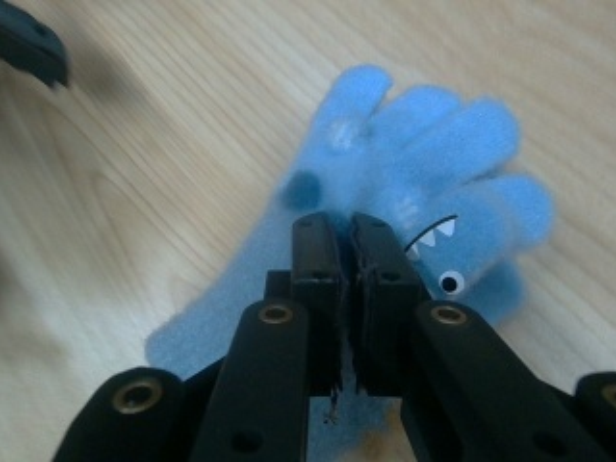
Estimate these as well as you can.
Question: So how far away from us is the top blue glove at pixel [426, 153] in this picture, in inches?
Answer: 5.1in, roughly.

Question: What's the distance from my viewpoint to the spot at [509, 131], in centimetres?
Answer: Roughly 13.0cm.

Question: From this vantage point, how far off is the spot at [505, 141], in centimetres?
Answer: Roughly 12.9cm.

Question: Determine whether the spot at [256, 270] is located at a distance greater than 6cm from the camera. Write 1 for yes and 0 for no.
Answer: 1

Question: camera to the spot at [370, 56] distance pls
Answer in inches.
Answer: Looks like 7.1in.

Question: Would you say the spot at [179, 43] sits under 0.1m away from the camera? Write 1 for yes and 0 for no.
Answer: 0

